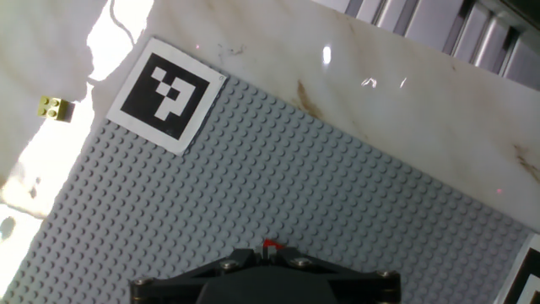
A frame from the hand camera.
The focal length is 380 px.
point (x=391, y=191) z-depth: 279 mm.
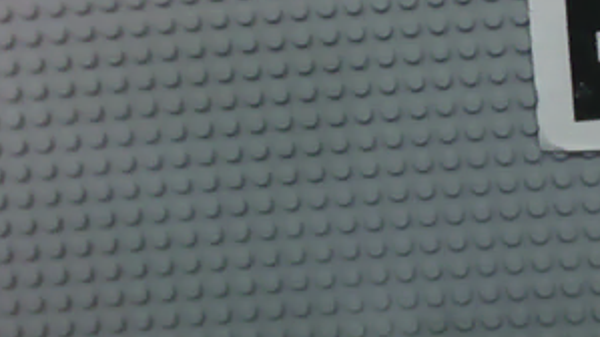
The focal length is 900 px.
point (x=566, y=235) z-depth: 257 mm.
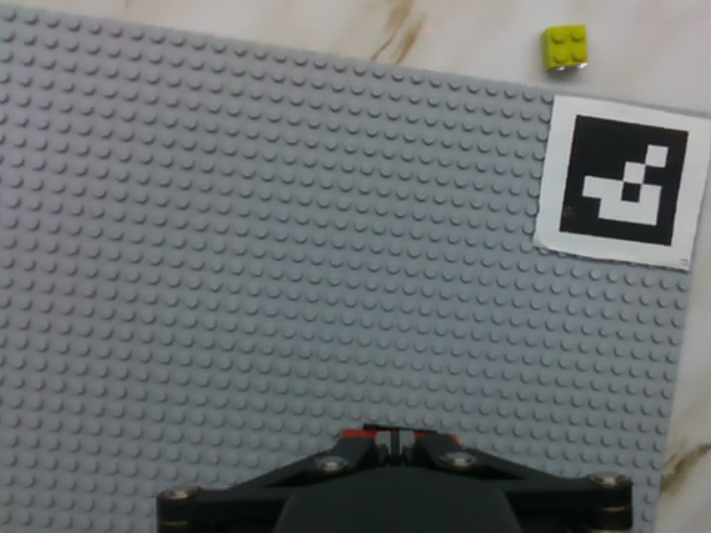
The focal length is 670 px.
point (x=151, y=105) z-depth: 273 mm.
